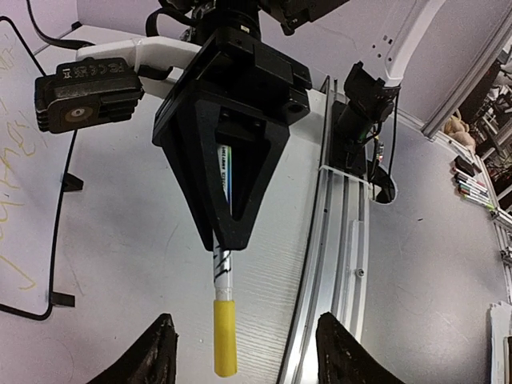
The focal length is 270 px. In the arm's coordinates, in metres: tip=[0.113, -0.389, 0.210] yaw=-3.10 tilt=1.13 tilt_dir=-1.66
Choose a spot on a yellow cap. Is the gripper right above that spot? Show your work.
Yellow cap: pixel (225, 334)
Where the gripper would land: (229, 336)
Offset right in the picture ≈ -0.002 m
Offset up in the picture ≈ 0.002 m
Picture right, in the arm's axes = (cos(yaw), sin(yaw)) = (cos(-3.10), sin(-3.10)) = (-0.999, -0.042)
Picture up, in the arm's axes = (-sin(yaw), cos(yaw)) = (0.042, -0.999)
Move = offset right * picture right + offset up * picture up = -0.002 * (-0.999, -0.042) + 0.002 * (0.042, -0.999) = (0.002, -0.002) m
Goal = tip + move = (0.113, -0.389) + (0.002, -0.002) = (0.115, -0.391) m
Distance to move = sqrt(0.002^2 + (-0.002)^2) = 0.003 m
Lined up (within 0.02 m)? 0.003 < 0.02, so yes
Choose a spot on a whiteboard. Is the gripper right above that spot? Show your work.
Whiteboard: pixel (34, 156)
Where the gripper would land: (229, 336)
Offset right in the picture ≈ -0.225 m
Offset up in the picture ≈ 0.167 m
Picture right, in the arm's axes = (cos(yaw), sin(yaw)) = (cos(-3.10), sin(-3.10)) = (-0.999, -0.042)
Picture up, in the arm's axes = (-sin(yaw), cos(yaw)) = (0.042, -0.999)
Move = offset right * picture right + offset up * picture up = -0.225 * (-0.999, -0.042) + 0.167 * (0.042, -0.999) = (0.232, -0.157) m
Goal = tip + move = (0.113, -0.389) + (0.232, -0.157) = (0.345, -0.546) m
Distance to move = sqrt(0.232^2 + (-0.157)^2) = 0.280 m
Lined up (within 0.02 m)? 0.280 >= 0.02, so no
